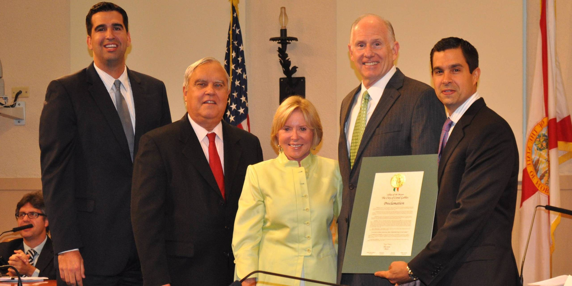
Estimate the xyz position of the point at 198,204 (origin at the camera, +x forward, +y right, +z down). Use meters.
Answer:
(2.85, -0.46, 0.33)

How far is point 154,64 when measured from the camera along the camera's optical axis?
19.2 ft

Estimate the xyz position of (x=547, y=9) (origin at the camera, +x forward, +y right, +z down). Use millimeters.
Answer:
(4445, 2155, -1098)

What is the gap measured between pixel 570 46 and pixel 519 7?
0.54m

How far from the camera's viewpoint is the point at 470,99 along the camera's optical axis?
2572mm

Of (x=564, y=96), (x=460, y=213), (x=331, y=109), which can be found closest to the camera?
(x=460, y=213)

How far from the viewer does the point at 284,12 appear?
5262 millimetres

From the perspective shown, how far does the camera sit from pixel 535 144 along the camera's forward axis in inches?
175

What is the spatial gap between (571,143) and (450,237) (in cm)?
274

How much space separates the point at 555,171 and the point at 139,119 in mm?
3249

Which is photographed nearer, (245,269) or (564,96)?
(245,269)

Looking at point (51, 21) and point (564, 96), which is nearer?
point (564, 96)

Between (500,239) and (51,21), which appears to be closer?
(500,239)

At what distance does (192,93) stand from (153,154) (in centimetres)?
42

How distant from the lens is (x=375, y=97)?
2729 mm

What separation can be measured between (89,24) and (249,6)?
2.61 m

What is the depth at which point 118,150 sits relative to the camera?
3014mm

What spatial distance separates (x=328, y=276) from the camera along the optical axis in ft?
8.80

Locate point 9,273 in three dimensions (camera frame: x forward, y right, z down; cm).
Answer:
(449, -230, 109)

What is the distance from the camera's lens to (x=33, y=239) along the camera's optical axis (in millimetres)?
4734

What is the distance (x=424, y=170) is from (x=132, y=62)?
431 cm

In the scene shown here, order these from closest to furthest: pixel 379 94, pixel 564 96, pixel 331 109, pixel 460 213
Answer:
pixel 460 213 → pixel 379 94 → pixel 564 96 → pixel 331 109

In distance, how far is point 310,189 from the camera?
2.76m
